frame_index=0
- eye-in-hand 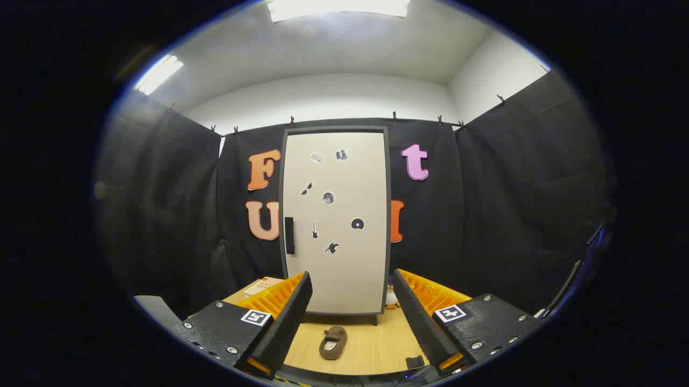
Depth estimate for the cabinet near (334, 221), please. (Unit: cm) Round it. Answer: 57 cm
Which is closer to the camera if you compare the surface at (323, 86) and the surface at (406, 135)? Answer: The surface at (406, 135)
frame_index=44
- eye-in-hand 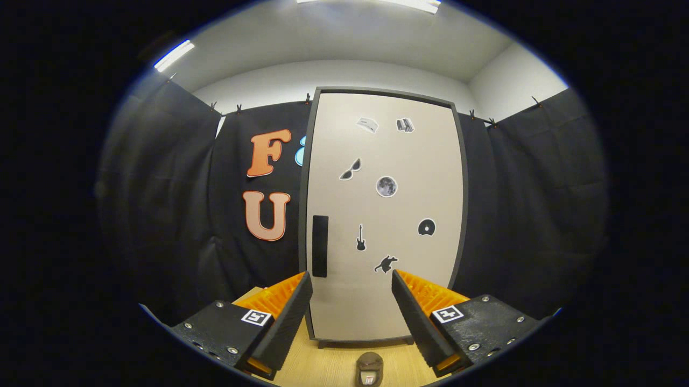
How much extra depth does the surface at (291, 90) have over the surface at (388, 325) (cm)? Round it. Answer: 75 cm
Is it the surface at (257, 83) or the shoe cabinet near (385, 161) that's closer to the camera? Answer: The shoe cabinet near (385, 161)
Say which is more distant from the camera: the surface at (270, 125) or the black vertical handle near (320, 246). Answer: The surface at (270, 125)
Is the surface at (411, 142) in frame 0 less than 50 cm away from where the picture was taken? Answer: No
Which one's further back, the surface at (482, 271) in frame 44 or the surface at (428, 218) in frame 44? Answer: The surface at (482, 271) in frame 44
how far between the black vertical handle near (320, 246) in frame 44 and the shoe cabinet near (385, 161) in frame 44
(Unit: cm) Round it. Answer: 24 cm
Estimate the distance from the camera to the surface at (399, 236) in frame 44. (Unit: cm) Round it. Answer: 34 cm
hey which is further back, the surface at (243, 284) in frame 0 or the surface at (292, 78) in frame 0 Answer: The surface at (292, 78) in frame 0
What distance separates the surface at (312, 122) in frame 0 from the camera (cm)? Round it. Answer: 118 cm
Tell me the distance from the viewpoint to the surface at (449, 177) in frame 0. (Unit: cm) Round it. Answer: 111 cm
